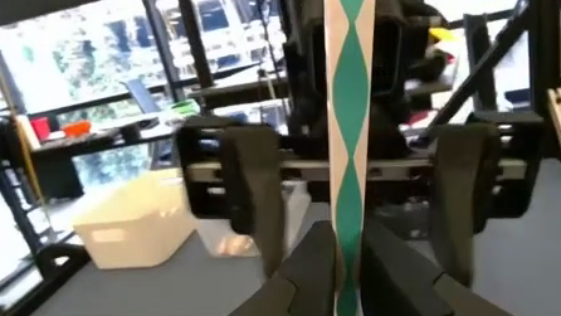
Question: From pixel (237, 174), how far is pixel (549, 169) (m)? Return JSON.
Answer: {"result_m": 0.562}

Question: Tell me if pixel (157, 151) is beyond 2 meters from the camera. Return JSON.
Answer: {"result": true}

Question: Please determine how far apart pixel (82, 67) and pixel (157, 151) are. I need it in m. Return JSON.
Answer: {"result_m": 1.089}

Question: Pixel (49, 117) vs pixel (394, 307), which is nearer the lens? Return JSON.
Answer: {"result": "pixel (394, 307)"}

